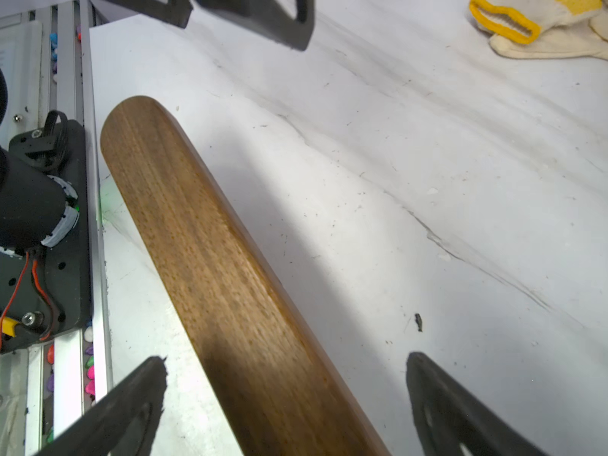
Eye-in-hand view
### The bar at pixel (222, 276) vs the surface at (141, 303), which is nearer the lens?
The bar at pixel (222, 276).

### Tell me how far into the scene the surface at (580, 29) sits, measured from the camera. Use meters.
About 0.293 m.

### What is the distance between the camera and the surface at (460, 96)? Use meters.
About 0.274 m.

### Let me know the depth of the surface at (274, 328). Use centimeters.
About 11.1 cm.

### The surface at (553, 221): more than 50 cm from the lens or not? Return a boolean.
False

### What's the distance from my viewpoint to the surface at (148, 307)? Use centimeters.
About 19.3 cm.

